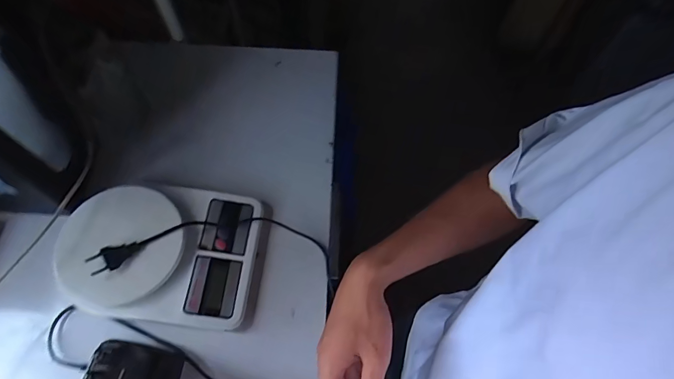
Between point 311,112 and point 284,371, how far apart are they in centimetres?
38.8

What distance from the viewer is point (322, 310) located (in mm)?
479

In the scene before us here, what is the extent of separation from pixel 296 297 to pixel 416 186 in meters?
0.65

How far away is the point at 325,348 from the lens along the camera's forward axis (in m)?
0.37

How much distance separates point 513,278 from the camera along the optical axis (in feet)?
1.09

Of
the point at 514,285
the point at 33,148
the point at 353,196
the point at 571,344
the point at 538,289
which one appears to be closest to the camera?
the point at 571,344

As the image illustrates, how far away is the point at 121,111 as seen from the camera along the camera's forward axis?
549mm

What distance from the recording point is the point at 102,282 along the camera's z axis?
43.0cm

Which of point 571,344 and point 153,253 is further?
point 153,253

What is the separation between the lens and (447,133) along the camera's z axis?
3.089 feet

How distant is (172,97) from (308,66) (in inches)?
8.48

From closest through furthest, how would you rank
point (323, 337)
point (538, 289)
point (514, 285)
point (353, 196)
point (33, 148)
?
point (538, 289) → point (514, 285) → point (323, 337) → point (33, 148) → point (353, 196)

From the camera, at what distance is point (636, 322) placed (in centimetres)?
20.8

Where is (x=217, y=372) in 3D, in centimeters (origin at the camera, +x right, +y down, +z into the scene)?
(-13.2, 20.1, 43.5)

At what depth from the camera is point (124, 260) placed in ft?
1.46

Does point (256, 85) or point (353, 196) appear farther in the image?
point (353, 196)

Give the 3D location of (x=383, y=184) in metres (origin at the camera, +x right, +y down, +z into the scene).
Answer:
(0.126, -0.012, 1.099)

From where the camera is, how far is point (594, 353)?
0.747ft

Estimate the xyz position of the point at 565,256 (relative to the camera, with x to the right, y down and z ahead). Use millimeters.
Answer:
(151, 44, 267)

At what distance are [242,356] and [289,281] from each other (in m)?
0.10

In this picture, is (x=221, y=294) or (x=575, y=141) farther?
(x=221, y=294)

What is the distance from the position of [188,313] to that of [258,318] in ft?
0.26

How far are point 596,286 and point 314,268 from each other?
318 mm
